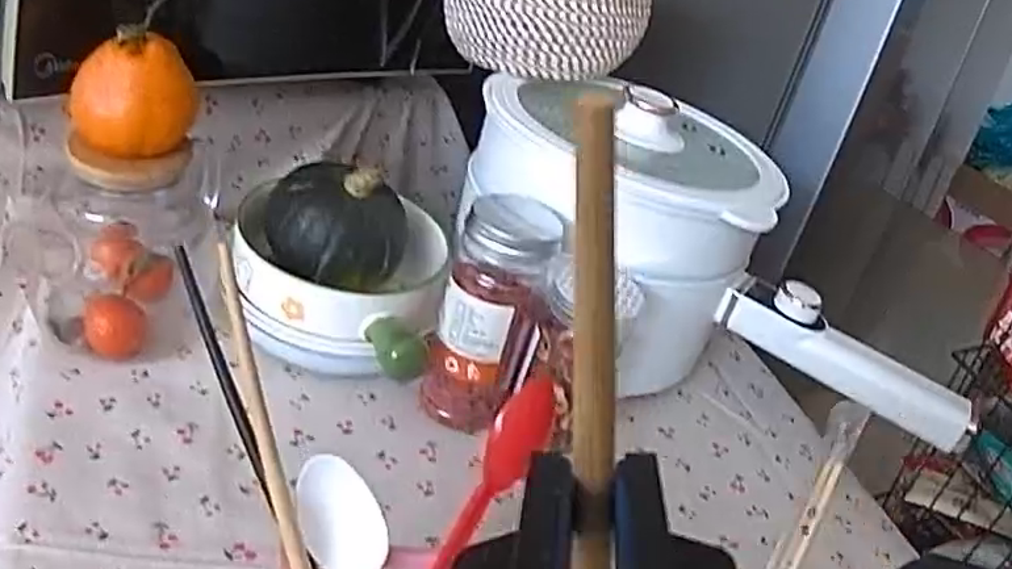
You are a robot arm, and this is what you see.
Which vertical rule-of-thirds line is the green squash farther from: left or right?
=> right
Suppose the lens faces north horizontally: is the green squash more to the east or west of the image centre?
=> west
